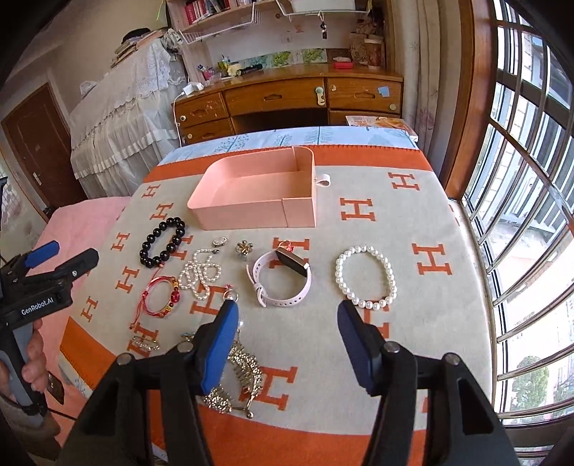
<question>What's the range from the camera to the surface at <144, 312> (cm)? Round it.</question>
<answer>About 24 cm.</answer>
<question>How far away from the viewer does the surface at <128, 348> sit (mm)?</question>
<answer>About 212 mm.</answer>
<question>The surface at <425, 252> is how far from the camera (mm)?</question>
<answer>About 230 mm.</answer>
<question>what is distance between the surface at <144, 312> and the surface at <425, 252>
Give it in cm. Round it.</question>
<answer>About 37 cm.</answer>
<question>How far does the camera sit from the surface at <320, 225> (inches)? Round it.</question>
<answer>About 11 in.</answer>
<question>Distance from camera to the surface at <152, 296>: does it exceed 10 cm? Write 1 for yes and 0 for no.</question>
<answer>1</answer>
